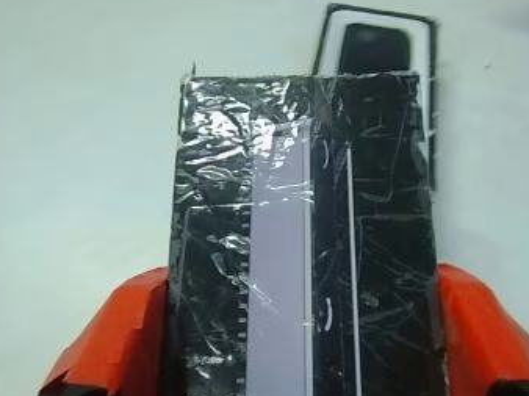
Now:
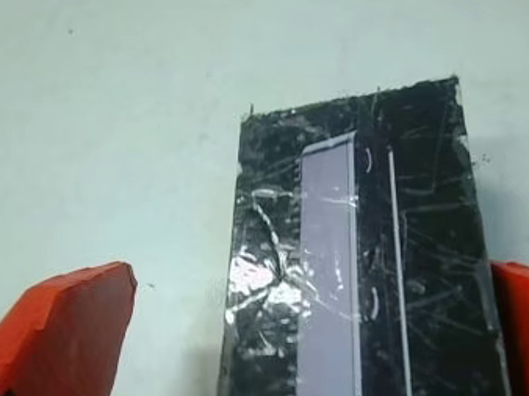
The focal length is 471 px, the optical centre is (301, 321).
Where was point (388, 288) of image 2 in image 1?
moved
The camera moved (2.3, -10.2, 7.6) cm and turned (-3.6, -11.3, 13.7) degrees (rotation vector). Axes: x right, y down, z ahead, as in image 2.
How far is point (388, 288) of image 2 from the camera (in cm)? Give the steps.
In image 1: it moved, so can't triangulate
Depth: about 9.4 cm
